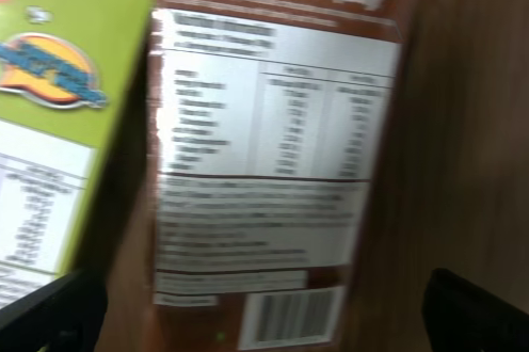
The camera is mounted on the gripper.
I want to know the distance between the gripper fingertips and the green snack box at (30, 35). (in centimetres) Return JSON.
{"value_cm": 8.7}

